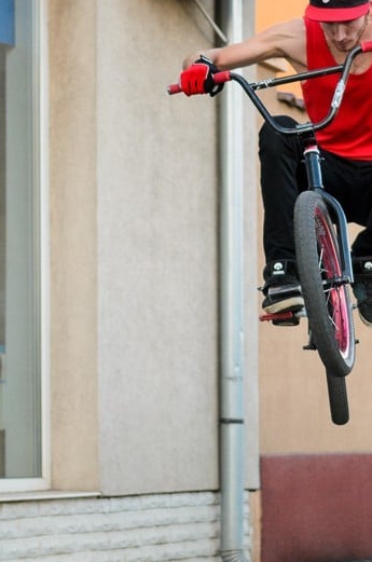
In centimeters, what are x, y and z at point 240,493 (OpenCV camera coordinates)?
(34, 133, 906)

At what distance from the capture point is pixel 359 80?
5917mm

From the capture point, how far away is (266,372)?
32.2 ft

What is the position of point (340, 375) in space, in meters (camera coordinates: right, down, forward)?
(0.61, 0.38, 5.73)

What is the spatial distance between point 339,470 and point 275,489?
0.91m

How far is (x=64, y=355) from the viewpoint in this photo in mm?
8170

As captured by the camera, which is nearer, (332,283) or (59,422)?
(332,283)

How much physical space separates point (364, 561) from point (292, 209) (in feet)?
16.1

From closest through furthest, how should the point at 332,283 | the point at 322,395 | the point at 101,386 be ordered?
the point at 332,283 < the point at 101,386 < the point at 322,395

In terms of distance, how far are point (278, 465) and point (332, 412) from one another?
3987 mm

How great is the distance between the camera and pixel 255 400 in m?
9.44

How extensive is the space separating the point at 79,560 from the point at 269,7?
11436mm

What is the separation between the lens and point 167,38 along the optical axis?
8.92 metres

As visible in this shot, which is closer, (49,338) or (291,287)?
(291,287)

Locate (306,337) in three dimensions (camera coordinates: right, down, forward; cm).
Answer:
(83, 38, 989)

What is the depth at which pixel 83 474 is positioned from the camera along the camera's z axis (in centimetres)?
808

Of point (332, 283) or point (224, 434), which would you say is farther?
point (224, 434)

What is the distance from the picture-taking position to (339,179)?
20.4 feet

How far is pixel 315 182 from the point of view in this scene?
597cm

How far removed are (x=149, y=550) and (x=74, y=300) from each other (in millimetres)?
1536

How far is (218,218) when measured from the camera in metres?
9.29

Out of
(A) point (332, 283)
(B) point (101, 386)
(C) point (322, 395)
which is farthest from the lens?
(C) point (322, 395)

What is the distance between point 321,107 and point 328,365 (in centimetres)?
113
